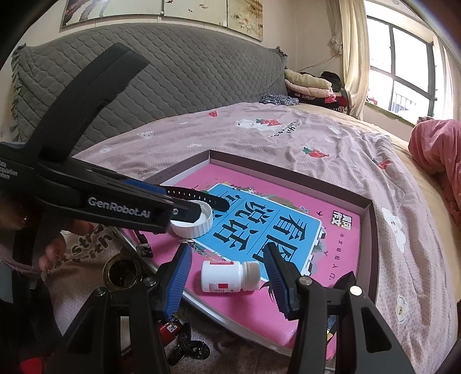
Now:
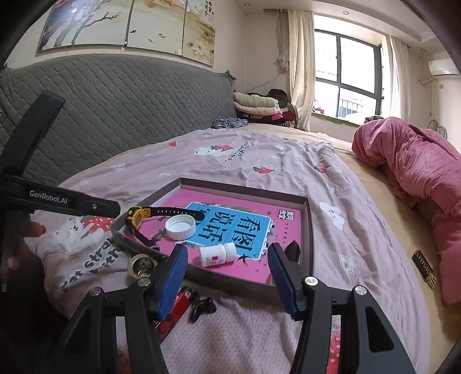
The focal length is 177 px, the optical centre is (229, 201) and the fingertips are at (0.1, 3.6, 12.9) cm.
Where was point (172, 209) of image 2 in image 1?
[186, 191]
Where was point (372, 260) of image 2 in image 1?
[429, 308]
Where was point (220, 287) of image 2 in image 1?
[222, 328]
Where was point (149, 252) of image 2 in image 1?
[135, 254]
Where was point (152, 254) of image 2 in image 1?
[138, 258]
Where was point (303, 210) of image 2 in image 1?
[363, 217]
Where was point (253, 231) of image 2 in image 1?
[295, 240]
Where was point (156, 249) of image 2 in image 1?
[146, 250]
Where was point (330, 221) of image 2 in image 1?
[394, 240]
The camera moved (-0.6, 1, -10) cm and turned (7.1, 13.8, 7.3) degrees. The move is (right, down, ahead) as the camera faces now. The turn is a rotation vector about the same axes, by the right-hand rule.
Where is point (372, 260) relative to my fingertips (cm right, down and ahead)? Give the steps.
Match in image 1: (429, 308)
Lens distortion: too large to triangulate
Depth by eye ≈ 20.8 cm
Right of the camera ≈ 23.7 cm
Down from the camera ≈ 9.8 cm
From the fingertips = (right, down, depth) - fingertips = (23.7, 9.8, 20.8) - (0.1, 3.6, 12.9) = (23.6, 6.2, 7.9) cm
Is that point where the fingertips would close? no
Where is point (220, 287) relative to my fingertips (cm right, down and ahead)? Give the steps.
Match in image 1: (222, 328)
Lens distortion: too large to triangulate
Depth by eye ≈ 19.4 cm
Right of the camera ≈ -1.1 cm
Down from the camera ≈ 10.3 cm
From the fingertips = (right, down, depth) - fingertips = (-1.1, 10.3, 19.4) - (0.1, 3.6, 12.9) = (-1.2, 6.7, 6.5) cm
Is that point where the fingertips would close? no
